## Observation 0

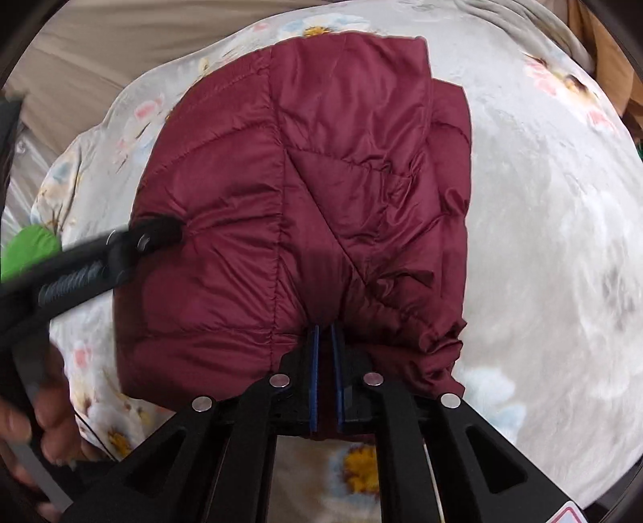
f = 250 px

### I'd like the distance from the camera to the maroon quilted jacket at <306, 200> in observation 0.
119 millimeters

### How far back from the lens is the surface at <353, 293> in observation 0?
115 millimeters

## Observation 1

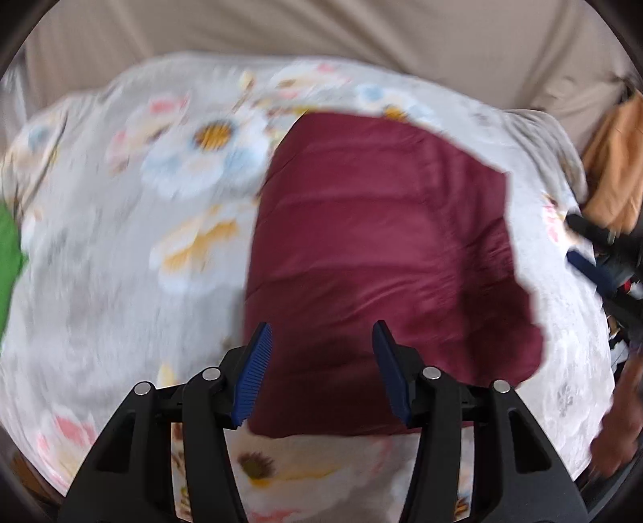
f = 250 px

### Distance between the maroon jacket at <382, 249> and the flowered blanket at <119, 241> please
336 millimeters

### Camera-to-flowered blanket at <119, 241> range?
258 millimeters

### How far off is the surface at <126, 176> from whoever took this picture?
307 millimeters

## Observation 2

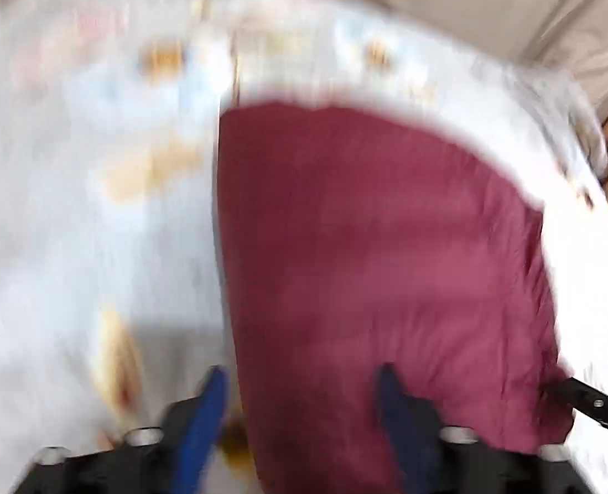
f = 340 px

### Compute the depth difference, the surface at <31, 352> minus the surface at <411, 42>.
-354 millimeters

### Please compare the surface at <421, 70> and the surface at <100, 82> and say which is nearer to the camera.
The surface at <100, 82>

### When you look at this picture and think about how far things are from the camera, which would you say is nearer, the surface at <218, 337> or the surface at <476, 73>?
The surface at <218, 337>

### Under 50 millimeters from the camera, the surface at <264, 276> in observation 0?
No

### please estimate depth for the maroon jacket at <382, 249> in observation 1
162 millimeters

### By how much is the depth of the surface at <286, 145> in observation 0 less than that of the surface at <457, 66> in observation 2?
447 millimeters

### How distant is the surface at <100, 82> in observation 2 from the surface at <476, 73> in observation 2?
685 millimeters

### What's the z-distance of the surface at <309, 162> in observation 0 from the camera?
121 millimeters

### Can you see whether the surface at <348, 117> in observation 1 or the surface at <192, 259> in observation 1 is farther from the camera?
The surface at <192, 259> in observation 1

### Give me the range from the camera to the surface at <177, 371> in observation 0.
105 millimeters

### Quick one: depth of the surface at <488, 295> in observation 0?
141 millimeters

